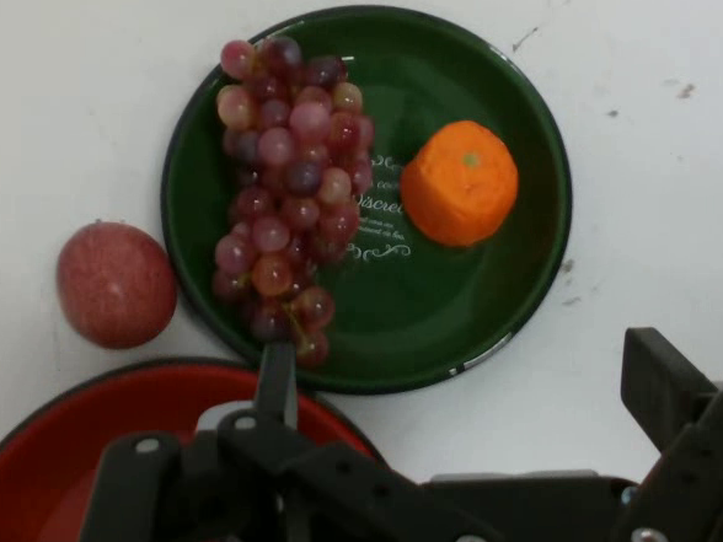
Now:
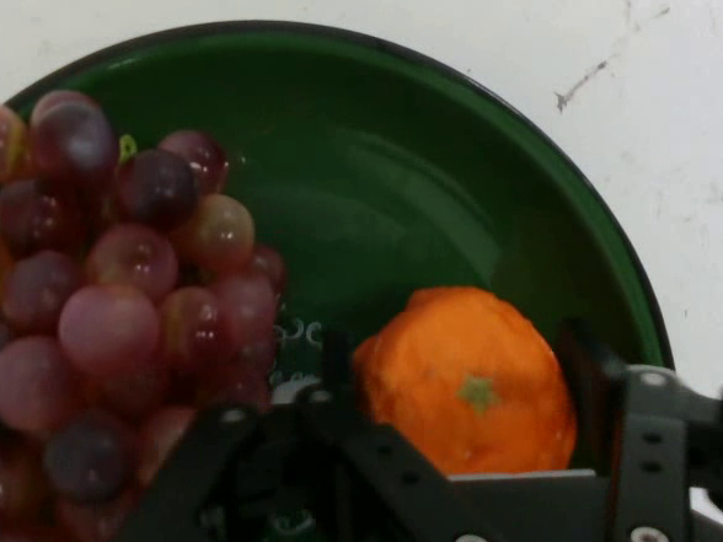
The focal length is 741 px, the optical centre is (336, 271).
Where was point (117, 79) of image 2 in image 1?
[293, 33]
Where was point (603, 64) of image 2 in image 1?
[535, 28]
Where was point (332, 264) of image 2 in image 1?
[397, 129]
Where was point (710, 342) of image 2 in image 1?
[594, 163]
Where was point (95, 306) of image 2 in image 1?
[306, 109]
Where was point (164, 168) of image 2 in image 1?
[325, 65]
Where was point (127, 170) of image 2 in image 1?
[308, 65]
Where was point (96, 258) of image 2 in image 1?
[299, 99]
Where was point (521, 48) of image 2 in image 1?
[493, 21]
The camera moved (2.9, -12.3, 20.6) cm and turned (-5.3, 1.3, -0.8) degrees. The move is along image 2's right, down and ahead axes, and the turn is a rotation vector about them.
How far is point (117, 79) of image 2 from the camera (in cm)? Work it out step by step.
Match in image 1: (293, 33)
Lens distortion: small
Corrected for the turn = (293, 33) rotated by (5.3, -1.3, 0.8) degrees = (278, -46)
Shift in x = 278 - 117 = 161 px
Pixels from centre = 278 - 336 = -58 px
Depth = (focal length * move right - pixels from centre * move ahead) / shift = (741 * 2.9 - (-58) * 20.6) / 161 = (2148.9 - (-1194.8)) / 161 = 3343.7 / 161 = 20.8 cm
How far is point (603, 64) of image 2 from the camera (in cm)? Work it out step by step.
Match in image 1: (535, 28)
Lens distortion: small
Corrected for the turn = (535, 28) rotated by (5.3, -1.3, 0.8) degrees = (528, -46)
Shift in y = -46 - 64 = -110 px
Pixels from centre = -46 - 271 = -317 px
Depth = (focal length * move down - pixels from centre * move ahead) / shift = (741 * (-12.3) - (-317) * 20.6) / (-110) = (-9114.3 - (-6530.2)) / (-110) = -2584.1 / (-110) = 23.5 cm
